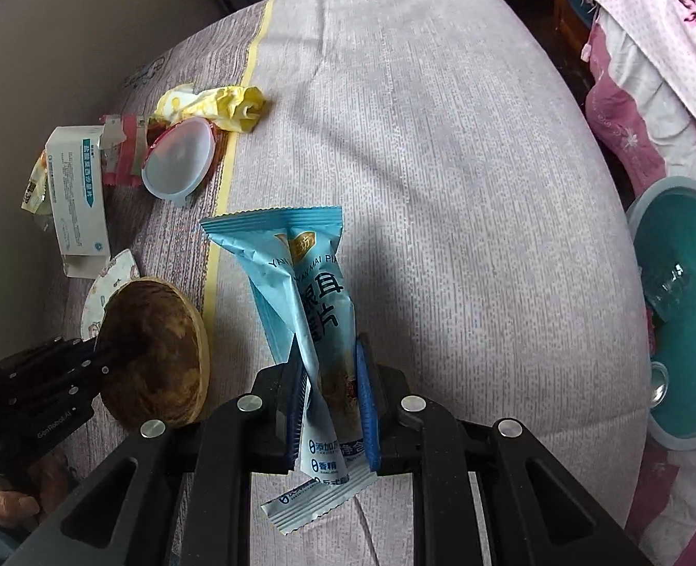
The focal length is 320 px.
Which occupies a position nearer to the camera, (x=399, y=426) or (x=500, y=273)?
(x=399, y=426)

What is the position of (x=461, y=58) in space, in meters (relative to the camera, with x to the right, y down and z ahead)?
(0.085, -0.160, 0.177)

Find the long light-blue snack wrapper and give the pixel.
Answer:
[307,304]

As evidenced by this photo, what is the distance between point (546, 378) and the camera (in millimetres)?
125

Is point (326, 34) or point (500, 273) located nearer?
point (500, 273)

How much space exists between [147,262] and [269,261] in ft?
0.563

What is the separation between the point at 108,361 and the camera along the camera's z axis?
6.09 inches

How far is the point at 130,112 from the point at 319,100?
31.5 centimetres

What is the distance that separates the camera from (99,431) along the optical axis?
0.201m

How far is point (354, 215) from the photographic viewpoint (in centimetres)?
17.4

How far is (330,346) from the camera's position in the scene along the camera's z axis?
0.372ft

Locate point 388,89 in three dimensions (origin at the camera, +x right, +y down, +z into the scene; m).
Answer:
(0.029, -0.131, 0.187)

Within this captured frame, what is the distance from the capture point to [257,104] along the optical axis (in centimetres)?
20.7

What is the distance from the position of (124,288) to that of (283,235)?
0.113 m

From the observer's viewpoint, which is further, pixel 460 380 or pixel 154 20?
pixel 154 20

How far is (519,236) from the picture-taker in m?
0.144

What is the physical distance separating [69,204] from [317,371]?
256 millimetres

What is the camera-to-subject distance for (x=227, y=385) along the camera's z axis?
0.172 m
